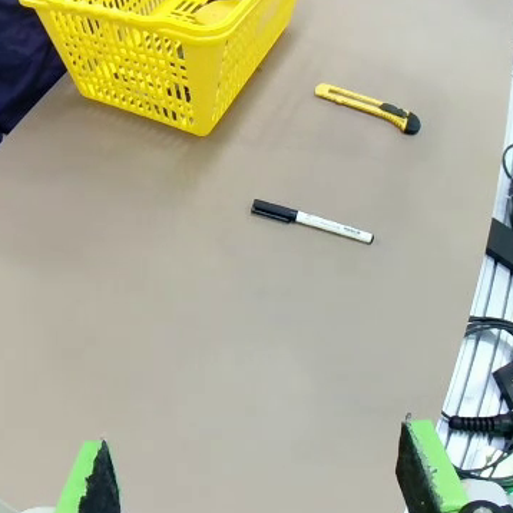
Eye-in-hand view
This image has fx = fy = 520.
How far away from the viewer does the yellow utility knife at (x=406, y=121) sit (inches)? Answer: 24.4
